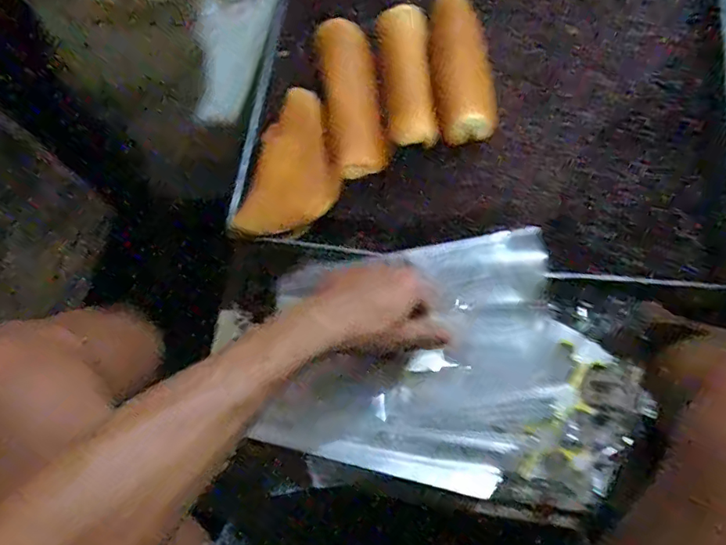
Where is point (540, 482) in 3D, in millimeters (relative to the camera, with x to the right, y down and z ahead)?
(140, 166, 412)

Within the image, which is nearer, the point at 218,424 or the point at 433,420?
the point at 218,424

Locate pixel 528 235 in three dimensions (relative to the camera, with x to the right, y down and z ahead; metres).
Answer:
(0.140, -0.031, 0.439)

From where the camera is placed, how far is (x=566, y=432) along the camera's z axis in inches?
16.56

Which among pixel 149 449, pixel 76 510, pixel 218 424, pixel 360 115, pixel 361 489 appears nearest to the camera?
pixel 76 510

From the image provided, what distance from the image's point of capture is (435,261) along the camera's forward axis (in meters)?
0.438

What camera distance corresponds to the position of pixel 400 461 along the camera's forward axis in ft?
1.383

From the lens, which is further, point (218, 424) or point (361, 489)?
point (361, 489)

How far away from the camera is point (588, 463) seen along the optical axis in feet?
1.338

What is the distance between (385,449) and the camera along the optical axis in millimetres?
421

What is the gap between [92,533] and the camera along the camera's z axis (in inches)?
9.86

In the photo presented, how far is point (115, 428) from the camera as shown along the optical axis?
26.6 centimetres

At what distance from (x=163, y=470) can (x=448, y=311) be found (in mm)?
255

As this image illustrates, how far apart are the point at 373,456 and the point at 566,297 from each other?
209 mm

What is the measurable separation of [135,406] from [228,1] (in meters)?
0.387

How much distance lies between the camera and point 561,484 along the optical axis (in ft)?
1.339

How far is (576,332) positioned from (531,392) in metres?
0.064

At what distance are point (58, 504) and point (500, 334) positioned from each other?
0.335 meters

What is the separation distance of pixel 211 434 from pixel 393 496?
181 mm

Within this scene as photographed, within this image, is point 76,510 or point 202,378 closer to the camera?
point 76,510

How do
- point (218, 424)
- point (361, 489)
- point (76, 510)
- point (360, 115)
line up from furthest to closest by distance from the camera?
1. point (360, 115)
2. point (361, 489)
3. point (218, 424)
4. point (76, 510)

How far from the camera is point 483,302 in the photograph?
1.449 ft

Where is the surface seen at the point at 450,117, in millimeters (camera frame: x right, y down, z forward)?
(73, -130, 433)
